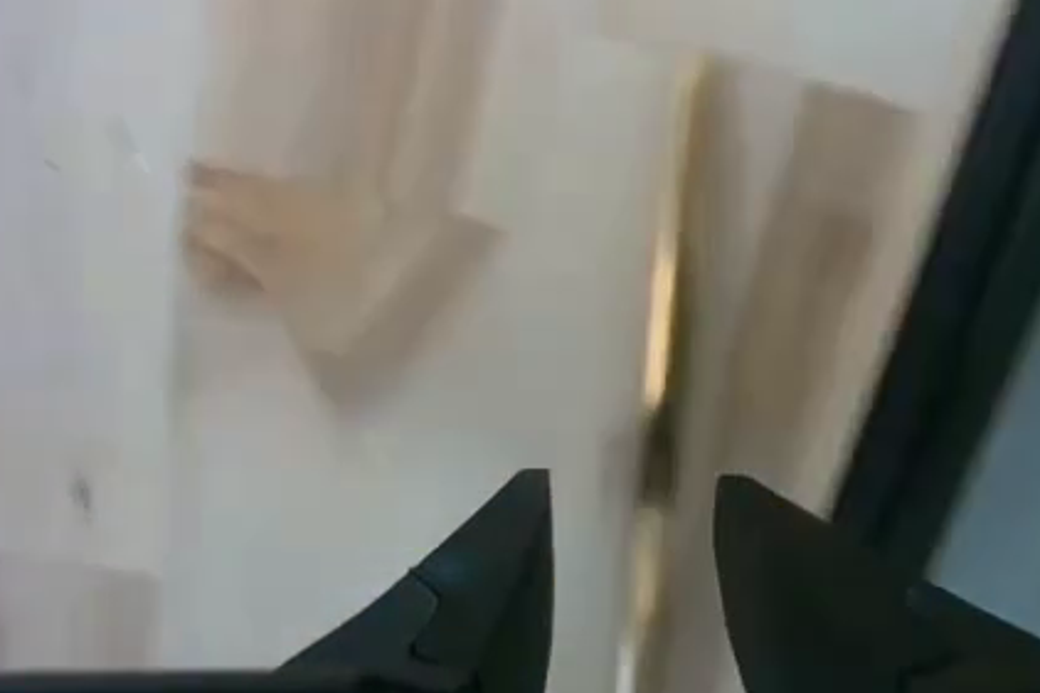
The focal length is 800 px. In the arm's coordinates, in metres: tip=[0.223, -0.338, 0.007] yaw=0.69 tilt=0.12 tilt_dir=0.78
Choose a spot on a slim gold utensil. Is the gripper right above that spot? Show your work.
Slim gold utensil: pixel (661, 336)
Where the gripper would land: (621, 469)
Gap right in the picture ~ 0.006 m
Gap up in the picture ~ 0.021 m
Picture right, in the arm's axes = (cos(yaw), sin(yaw)) = (cos(0.69), sin(0.69)) = (0.771, 0.637)
Picture up, in the arm's axes = (-sin(yaw), cos(yaw)) = (-0.637, 0.771)
Move = gap right * picture right + gap up * picture up = 0.006 * (0.771, 0.637) + 0.021 * (-0.637, 0.771) = (-0.009, 0.020) m
New position = tip + move = (0.223, -0.338) + (-0.009, 0.020) = (0.214, -0.318) m
Length of the move = sqrt((-0.009)**2 + 0.020**2) = 0.022 m
Lined up (within 0.02 m)? 0.022 >= 0.02, so no
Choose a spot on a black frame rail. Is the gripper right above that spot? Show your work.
Black frame rail: pixel (1001, 287)
Where the gripper would land: (621, 469)
Gap right in the picture ~ 0.053 m
Gap up in the picture ~ 0.028 m
Picture right, in the arm's axes = (cos(yaw), sin(yaw)) = (cos(0.69), sin(0.69)) = (0.771, 0.637)
Picture up, in the arm's axes = (-sin(yaw), cos(yaw)) = (-0.637, 0.771)
Move = gap right * picture right + gap up * picture up = 0.053 * (0.771, 0.637) + 0.028 * (-0.637, 0.771) = (0.023, 0.055) m
New position = tip + move = (0.223, -0.338) + (0.023, 0.055) = (0.246, -0.283) m
Length of the move = sqrt(0.023**2 + 0.055**2) = 0.060 m
Lined up (within 0.02 m)? 0.060 >= 0.02, so no
